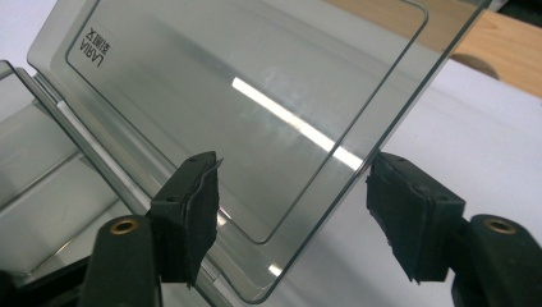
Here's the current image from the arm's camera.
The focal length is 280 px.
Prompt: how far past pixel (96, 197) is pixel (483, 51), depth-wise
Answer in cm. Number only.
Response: 7.3

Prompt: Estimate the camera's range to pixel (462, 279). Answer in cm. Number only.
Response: 6.3

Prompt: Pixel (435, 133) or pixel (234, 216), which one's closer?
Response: pixel (234, 216)

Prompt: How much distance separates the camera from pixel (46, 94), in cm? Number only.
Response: 14.6

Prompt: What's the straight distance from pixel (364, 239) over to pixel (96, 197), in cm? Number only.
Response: 13.8

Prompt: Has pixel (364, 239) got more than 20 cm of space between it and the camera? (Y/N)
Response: N

